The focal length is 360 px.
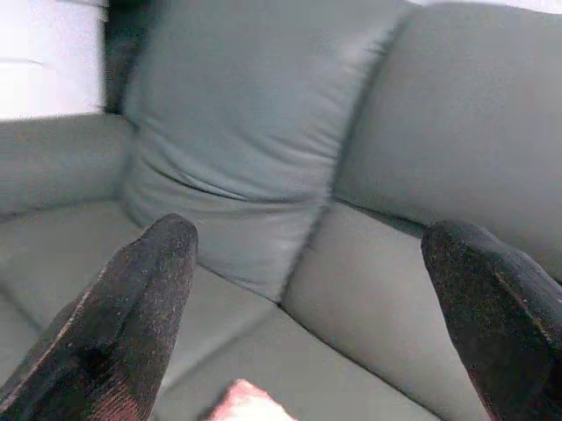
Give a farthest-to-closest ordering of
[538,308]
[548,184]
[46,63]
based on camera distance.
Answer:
[46,63]
[548,184]
[538,308]

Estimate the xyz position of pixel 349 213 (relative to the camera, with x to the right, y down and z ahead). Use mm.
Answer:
(117, 14, 621)

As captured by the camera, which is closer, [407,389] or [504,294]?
[504,294]

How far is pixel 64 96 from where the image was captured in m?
0.841

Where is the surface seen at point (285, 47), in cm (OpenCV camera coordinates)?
(0.5, -26.0, 58.6)

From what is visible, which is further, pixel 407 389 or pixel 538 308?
pixel 407 389

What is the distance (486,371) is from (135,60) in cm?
101.9

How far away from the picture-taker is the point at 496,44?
0.484 m

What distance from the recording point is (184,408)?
1.465 ft

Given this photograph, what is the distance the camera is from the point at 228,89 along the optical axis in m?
0.623

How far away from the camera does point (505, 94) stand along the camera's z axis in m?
0.462

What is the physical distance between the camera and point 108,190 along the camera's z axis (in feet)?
2.788

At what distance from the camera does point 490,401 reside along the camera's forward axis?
7.1 cm

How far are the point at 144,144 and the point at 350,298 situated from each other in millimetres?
534

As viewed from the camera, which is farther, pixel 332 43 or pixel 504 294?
pixel 332 43

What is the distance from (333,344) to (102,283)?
22.34 inches

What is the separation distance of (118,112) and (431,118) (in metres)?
0.791

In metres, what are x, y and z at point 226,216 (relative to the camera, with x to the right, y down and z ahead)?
(-0.105, 0.020, 0.666)

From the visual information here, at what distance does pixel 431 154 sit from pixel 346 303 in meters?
0.262

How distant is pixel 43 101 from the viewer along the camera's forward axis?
81.1cm

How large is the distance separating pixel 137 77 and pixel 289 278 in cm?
63.6

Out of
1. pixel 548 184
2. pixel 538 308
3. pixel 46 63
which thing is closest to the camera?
pixel 538 308

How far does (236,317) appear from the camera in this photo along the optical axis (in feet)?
1.966
